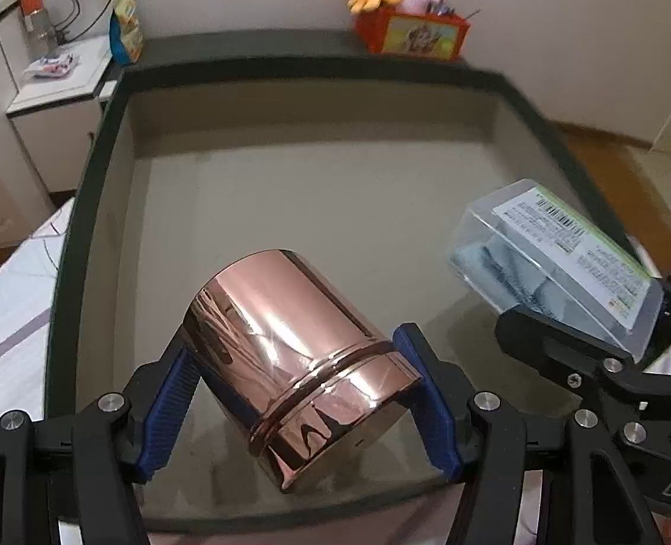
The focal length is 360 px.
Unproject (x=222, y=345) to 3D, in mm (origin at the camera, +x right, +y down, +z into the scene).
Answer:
(-26, 17, 80)

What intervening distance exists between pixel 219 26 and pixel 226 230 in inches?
42.88

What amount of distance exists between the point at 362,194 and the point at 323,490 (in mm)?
159

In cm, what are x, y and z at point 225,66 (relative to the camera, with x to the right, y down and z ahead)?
(-6.3, -12.1, 18.2)

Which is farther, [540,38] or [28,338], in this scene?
[540,38]

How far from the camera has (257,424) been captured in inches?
2.83

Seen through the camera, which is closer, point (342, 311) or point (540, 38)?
point (342, 311)

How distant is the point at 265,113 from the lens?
0.21 meters

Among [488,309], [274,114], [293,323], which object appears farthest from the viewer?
[274,114]

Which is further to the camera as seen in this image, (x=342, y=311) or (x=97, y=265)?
(x=97, y=265)

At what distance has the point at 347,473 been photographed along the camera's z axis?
0.440 feet

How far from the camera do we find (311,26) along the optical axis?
0.99 metres

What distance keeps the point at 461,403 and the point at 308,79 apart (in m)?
0.20

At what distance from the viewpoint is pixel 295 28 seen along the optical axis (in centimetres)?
98.1

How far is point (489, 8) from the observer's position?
3.320 ft

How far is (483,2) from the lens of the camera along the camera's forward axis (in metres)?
0.99

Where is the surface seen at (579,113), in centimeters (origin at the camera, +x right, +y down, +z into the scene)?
(142.1, -83.8, 157.0)

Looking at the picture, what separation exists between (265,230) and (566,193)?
19.0cm

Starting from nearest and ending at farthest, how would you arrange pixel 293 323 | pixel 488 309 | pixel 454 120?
pixel 293 323 < pixel 488 309 < pixel 454 120

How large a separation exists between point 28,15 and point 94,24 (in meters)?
0.24

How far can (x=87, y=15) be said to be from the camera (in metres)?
0.70

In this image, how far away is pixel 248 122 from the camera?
21.1 cm

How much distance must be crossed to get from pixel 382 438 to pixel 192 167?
7.14 inches
